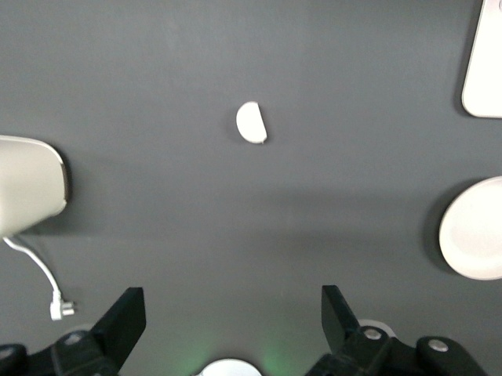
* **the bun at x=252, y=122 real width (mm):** 44
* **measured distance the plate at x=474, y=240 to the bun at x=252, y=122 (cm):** 46.9
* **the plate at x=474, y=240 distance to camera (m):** 0.565
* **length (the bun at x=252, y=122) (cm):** 6.7
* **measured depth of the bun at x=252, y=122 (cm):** 49.5
